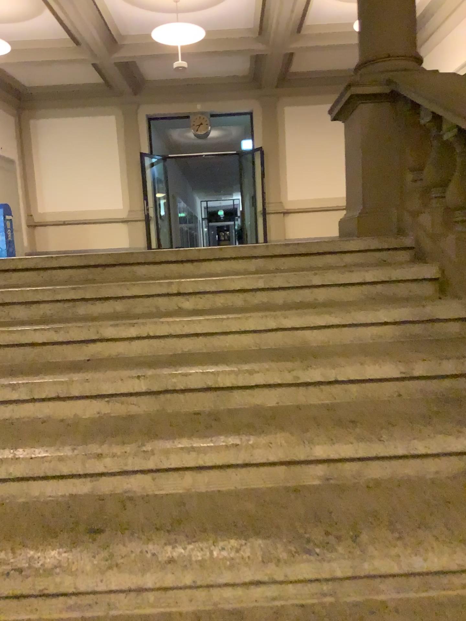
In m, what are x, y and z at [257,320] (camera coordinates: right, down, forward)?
(0.11, 0.07, 2.33)

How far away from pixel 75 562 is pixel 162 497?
0.35 metres

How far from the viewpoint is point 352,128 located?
320 cm

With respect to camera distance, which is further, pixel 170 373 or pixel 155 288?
pixel 155 288

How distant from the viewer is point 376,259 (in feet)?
9.06

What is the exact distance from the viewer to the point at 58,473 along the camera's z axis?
161 centimetres

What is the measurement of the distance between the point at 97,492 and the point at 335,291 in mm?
1455

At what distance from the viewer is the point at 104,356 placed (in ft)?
6.99

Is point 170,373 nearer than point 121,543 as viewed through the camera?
No

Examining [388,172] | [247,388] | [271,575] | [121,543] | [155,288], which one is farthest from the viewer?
[388,172]

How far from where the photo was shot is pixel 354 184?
3.32 m

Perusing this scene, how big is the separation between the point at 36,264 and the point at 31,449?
153 centimetres

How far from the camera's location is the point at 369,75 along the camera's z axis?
3023 mm

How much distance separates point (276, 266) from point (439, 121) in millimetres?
1144

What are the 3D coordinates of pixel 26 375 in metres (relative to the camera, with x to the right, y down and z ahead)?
(-0.82, 0.29, 2.05)

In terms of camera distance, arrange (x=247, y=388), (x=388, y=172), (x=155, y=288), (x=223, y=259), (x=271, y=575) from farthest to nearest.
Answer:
(x=388, y=172), (x=223, y=259), (x=155, y=288), (x=247, y=388), (x=271, y=575)

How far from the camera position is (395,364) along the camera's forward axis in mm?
1967

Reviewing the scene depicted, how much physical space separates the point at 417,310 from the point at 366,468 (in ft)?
3.07

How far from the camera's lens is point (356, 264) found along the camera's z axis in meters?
2.74

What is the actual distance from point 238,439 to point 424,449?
577mm

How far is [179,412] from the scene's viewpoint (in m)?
1.87

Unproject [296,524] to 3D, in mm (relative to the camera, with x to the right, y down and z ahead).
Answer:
(174, 599, 1403)

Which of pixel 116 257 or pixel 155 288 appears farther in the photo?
pixel 116 257
